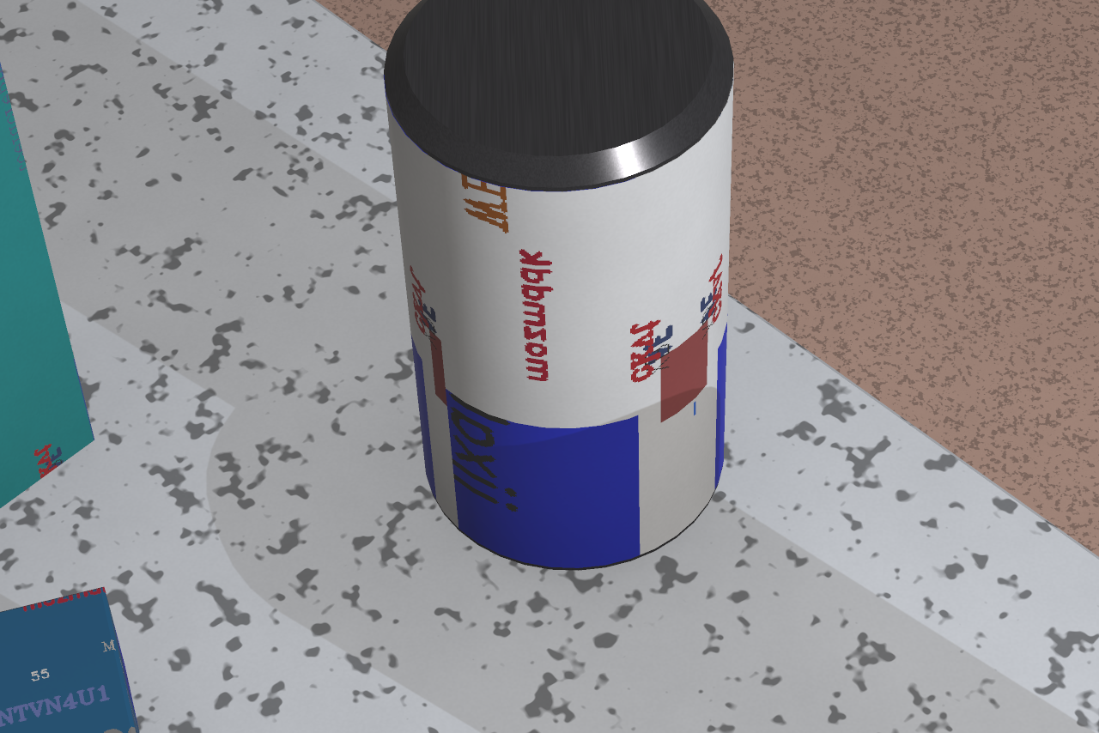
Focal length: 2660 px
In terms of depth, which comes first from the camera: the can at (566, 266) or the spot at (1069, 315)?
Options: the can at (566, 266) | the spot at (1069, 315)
the can at (566, 266)
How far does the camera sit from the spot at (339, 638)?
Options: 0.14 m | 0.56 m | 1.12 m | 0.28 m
0.56 m
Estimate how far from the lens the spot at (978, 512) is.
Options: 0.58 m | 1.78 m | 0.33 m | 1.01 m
0.58 m
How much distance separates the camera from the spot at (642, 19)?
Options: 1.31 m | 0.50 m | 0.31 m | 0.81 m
0.50 m
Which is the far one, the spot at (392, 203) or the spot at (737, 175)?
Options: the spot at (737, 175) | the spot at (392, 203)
the spot at (737, 175)
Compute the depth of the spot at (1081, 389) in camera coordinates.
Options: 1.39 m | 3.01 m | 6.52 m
1.39 m
